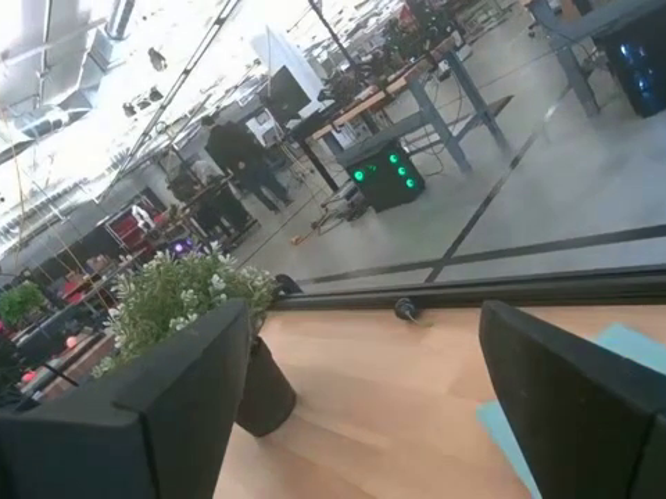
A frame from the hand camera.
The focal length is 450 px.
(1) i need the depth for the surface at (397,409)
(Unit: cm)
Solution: It's 38.3 centimeters away.
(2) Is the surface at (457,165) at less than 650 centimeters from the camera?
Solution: yes
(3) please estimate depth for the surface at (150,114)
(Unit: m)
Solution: Its depth is about 3.383 meters.
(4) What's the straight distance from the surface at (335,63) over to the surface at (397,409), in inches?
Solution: It's about 122.5 inches.
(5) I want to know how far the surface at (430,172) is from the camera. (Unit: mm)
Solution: That's 2974 millimeters.
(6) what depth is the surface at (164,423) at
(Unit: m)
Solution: Estimated at 0.059 meters.
